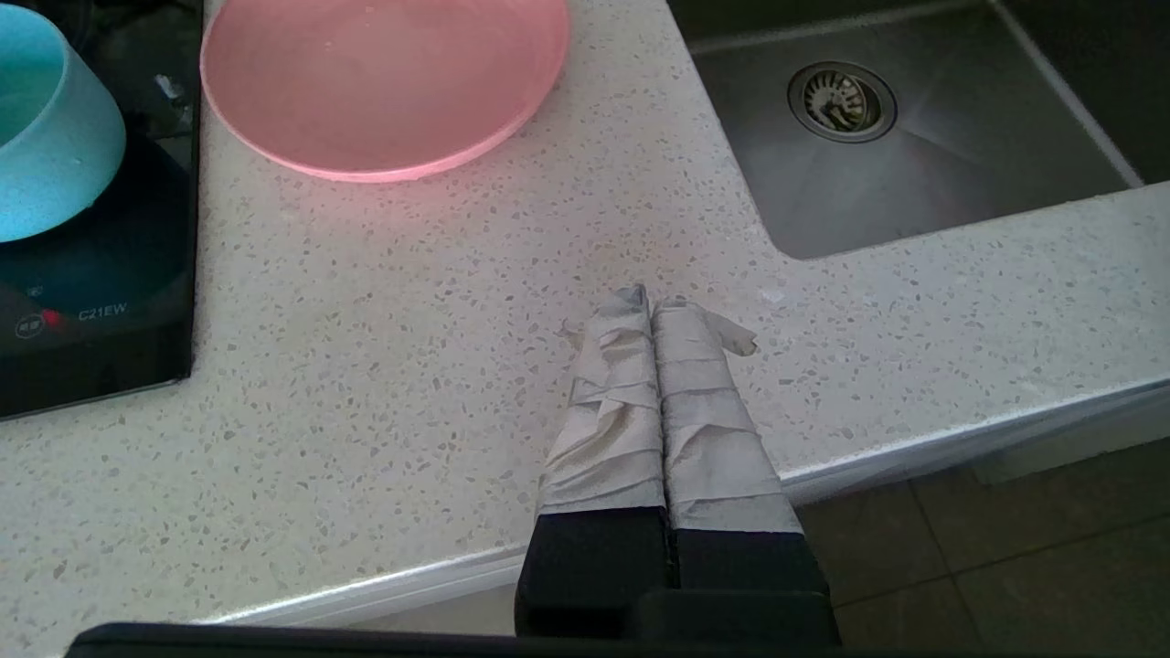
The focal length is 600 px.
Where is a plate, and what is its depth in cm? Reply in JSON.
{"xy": [385, 83], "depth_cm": 34.2}
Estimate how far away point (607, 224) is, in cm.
31.3
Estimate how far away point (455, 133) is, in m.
0.323
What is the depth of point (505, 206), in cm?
31.6
